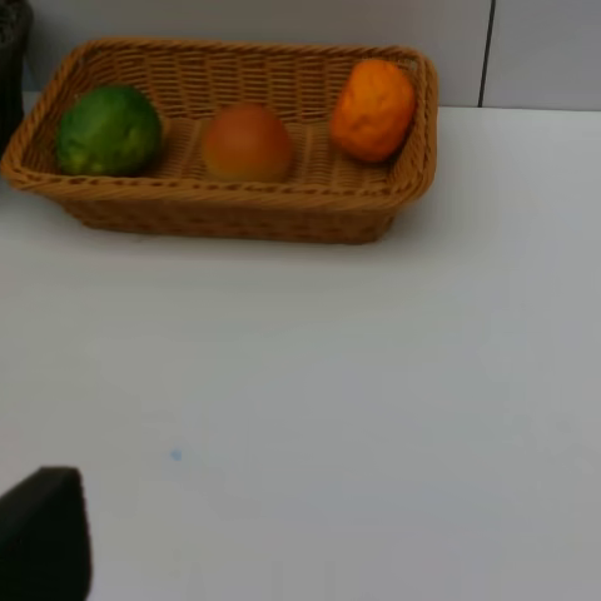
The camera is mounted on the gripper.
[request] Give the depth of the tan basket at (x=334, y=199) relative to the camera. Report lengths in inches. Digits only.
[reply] 19
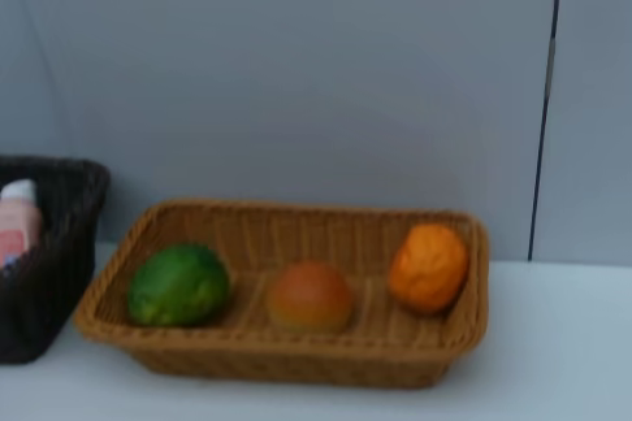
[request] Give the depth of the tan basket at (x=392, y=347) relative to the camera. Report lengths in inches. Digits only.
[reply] 21
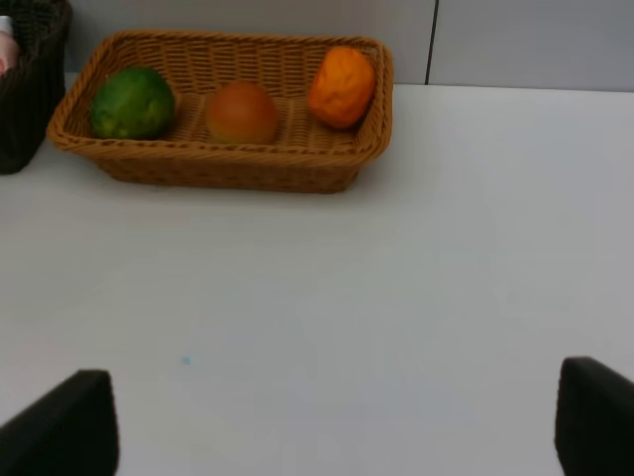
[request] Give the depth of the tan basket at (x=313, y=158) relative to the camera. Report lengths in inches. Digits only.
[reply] 19
